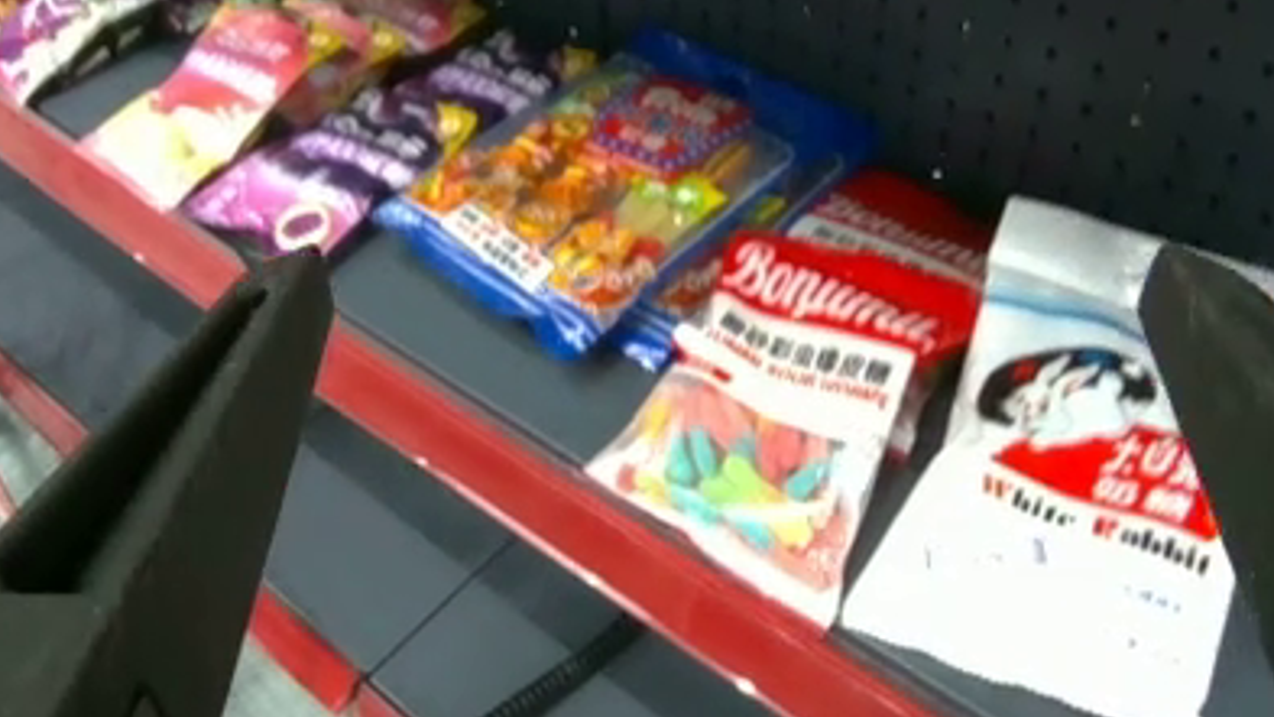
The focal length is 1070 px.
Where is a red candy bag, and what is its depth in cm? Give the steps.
Pixel: (740, 455)
Edges: (677, 350), (884, 451)
Size in the image = √((884 − 677)² + (451 − 350)²) = 230 px
Physical size ≈ 10.8 cm
Distance from the camera = focal length × physical size ÷ size in the image = 1070 × 10.8 ÷ 230 = 50.2 cm
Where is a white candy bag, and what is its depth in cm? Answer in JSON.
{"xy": [1051, 579], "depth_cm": 41.7}
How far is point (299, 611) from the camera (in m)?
0.902
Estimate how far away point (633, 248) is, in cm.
55.3
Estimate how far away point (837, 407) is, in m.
0.466
